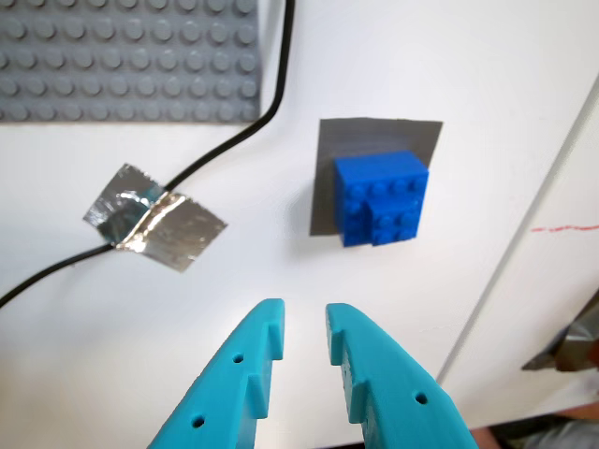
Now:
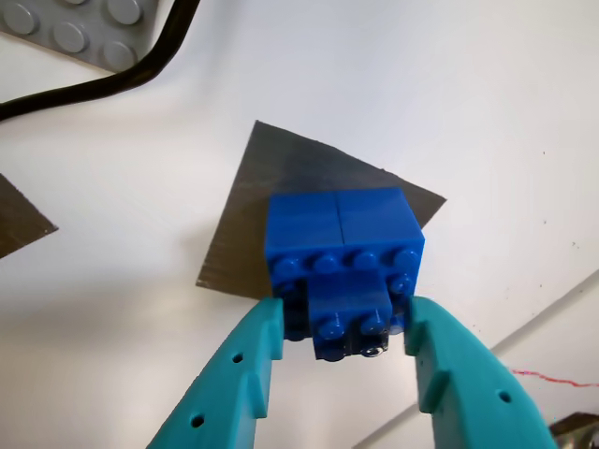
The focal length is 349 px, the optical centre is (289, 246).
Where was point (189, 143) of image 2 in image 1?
[287, 145]
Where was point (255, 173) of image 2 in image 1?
[325, 149]
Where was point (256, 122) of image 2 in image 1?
[320, 119]
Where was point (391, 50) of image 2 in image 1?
[382, 54]
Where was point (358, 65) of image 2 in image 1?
[367, 69]
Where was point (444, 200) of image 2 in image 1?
[442, 123]
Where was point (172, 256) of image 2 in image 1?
[289, 219]
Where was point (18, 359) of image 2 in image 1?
[206, 328]
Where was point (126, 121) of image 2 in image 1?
[254, 145]
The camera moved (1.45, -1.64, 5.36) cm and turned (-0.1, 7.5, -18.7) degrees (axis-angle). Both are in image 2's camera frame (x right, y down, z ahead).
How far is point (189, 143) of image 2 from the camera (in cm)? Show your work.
Match in image 1: (287, 145)
Lens distortion: small
Without the rotation = (287, 145) rotated by (0.1, -7.5, 18.7) degrees = (275, 141)
Shift in x = 275 - 189 = 86 px
Pixels from centre = 275 - 289 = -14 px
Depth = (focal length * move right - pixels from centre * move ahead) / shift = (349 * 1.45 - (-14) * 5.36) / 86 = (506.05 - (-75.04)) / 86 = 581.09 / 86 = 6.8 cm
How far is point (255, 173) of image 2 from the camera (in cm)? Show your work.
Match in image 1: (325, 149)
Lens distortion: small
Without the rotation = (325, 149) rotated by (0.1, -7.5, 18.7) degrees = (309, 159)
Shift in x = 309 - 255 = 54 px
Pixels from centre = 309 - 289 = 20 px
Depth = (focal length * move right - pixels from centre * move ahead) / shift = (349 * 1.45 - 20 * 5.36) / 54 = (506.05 - 107.2) / 54 = 398.85 / 54 = 7.4 cm
